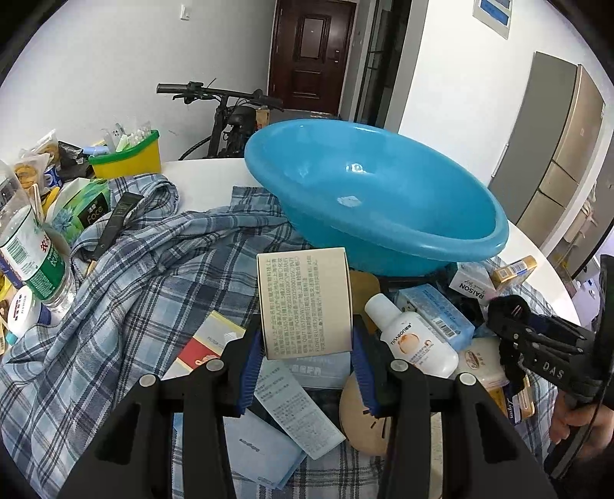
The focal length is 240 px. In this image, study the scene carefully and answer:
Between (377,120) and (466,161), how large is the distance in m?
1.04

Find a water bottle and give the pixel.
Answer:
[31, 253]

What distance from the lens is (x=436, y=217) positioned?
33.8 centimetres

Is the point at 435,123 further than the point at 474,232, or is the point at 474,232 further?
the point at 435,123

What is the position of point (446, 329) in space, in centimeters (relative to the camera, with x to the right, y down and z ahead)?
(11.5, 5.8, 16.3)

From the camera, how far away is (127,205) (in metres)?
0.25

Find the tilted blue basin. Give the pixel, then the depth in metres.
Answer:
(380, 192), 0.386 metres

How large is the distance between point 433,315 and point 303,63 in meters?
4.11

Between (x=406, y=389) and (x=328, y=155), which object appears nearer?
(x=406, y=389)

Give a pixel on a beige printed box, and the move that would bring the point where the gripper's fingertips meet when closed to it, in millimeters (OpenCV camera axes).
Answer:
(305, 303), offset (0, -15, -26)

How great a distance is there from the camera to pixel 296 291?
0.344ft

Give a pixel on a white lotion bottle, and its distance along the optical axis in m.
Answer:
[413, 338], 0.146 m

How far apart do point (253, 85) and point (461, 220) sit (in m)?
2.96

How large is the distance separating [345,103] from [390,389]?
3810 mm

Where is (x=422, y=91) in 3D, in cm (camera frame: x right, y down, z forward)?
(71.6, -103.6, 104.7)

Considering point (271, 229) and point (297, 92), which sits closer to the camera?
point (271, 229)

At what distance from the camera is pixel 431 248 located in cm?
14.7

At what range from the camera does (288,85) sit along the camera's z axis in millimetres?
3105

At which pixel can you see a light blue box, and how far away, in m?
(438, 311), 0.182 m

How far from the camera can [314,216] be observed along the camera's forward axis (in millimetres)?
164

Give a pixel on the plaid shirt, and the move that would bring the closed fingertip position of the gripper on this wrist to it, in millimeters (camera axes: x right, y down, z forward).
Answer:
(115, 307), offset (-167, 7, 23)

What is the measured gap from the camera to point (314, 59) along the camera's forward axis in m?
2.74

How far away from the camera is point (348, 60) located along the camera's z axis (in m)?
2.68
